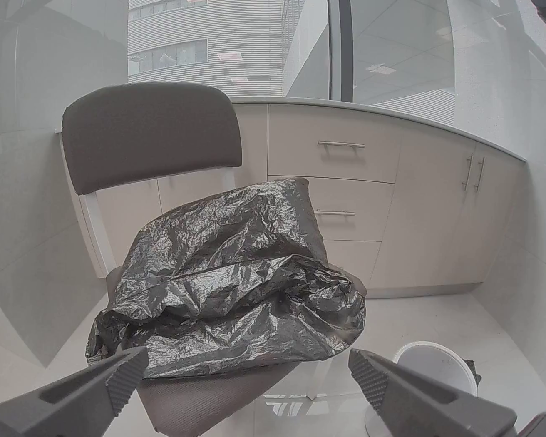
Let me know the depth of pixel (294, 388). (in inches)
Approximately 21.4 inches.
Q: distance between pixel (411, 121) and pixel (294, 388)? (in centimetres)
Roughly 94.1 centimetres in a straight line.
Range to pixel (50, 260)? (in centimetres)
54.1 centimetres, roughly.
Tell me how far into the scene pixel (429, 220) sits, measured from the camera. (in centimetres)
Roughly 78.6 centimetres from the viewpoint.
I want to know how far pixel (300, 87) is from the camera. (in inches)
40.0 inches.
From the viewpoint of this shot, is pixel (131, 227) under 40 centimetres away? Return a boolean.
False
